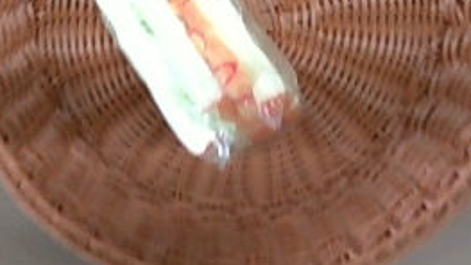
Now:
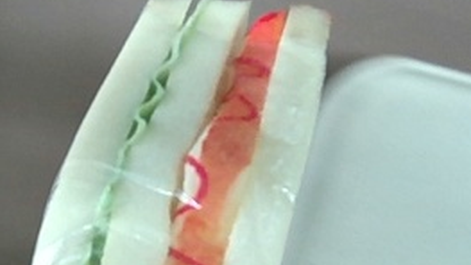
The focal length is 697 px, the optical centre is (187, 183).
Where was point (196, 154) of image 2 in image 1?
out of view
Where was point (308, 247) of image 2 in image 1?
out of view
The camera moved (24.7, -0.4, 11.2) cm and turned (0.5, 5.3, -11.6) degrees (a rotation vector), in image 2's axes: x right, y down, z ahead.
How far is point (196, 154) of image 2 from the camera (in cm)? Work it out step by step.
Match in image 1: out of view, so can't triangulate
Depth ≈ 14.8 cm
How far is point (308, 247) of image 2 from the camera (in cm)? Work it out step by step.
Match in image 1: out of view, so can't triangulate
Depth ≈ 30.8 cm
